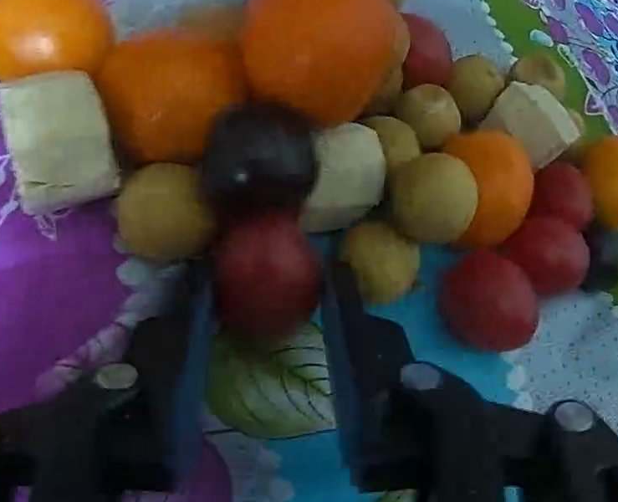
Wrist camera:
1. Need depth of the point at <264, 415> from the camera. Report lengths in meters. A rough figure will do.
About 0.12 meters.
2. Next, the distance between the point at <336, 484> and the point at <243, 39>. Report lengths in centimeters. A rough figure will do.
Estimated: 11 centimeters.
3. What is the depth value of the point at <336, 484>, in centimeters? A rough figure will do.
Approximately 12 centimeters.
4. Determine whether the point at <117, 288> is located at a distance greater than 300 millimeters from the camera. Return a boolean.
False
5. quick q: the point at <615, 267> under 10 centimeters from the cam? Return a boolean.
False
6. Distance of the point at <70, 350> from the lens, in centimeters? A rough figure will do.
The camera is 11 centimeters from the point at <70, 350>.
